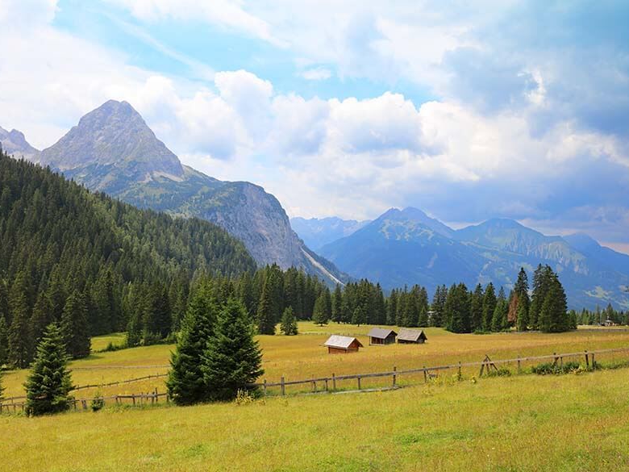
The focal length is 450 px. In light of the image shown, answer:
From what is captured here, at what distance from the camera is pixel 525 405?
67.5 feet

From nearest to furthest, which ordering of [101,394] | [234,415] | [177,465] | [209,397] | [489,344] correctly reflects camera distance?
[177,465] → [234,415] → [209,397] → [101,394] → [489,344]

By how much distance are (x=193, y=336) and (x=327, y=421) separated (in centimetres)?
2028

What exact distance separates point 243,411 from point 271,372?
83.1ft

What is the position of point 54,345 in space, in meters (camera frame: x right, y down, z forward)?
(-23.67, 10.05, 41.34)

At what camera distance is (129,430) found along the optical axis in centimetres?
2639

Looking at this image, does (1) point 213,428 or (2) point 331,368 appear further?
(2) point 331,368

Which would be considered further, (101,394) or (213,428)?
(101,394)

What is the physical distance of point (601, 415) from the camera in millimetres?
17330

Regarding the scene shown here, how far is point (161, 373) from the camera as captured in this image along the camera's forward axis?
62.0 m

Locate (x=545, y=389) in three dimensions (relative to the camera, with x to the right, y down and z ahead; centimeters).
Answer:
(1248, 831, 2396)

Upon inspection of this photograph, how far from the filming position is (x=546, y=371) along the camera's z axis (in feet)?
102

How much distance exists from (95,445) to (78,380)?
172ft

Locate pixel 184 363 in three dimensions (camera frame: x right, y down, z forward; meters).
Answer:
(-11.02, 10.86, 38.24)

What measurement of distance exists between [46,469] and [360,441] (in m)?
13.1

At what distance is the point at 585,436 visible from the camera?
14487 mm

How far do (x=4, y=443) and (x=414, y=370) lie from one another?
87.0ft

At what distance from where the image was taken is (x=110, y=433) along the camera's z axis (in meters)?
26.0

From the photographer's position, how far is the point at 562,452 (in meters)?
13.2

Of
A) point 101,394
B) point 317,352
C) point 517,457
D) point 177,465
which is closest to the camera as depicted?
point 517,457

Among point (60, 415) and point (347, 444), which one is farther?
point (60, 415)

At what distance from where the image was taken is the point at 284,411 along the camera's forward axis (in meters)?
26.9

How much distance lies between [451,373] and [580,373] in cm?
984
